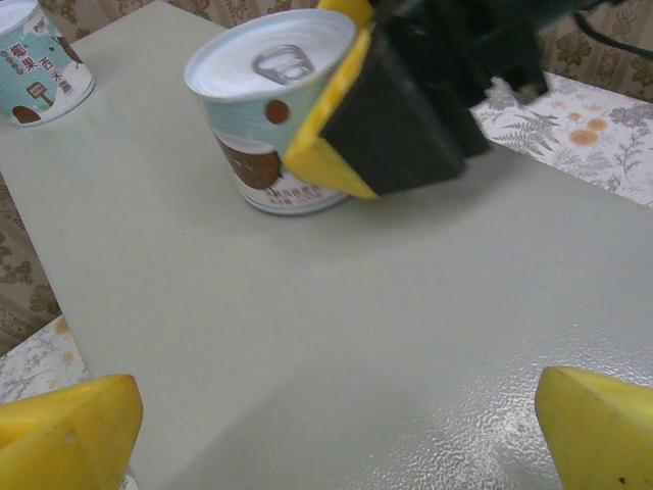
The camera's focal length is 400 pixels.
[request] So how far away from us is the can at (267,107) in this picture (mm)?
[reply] It's about 151 millimetres away.
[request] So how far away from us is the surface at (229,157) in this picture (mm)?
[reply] It's about 183 millimetres away.
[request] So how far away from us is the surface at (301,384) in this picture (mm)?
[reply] It's about 144 millimetres away.
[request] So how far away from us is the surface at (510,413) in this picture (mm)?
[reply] It's about 124 millimetres away.
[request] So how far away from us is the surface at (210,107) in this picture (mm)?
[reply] It's about 160 millimetres away.
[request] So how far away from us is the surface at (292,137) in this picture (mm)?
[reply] It's about 162 millimetres away.
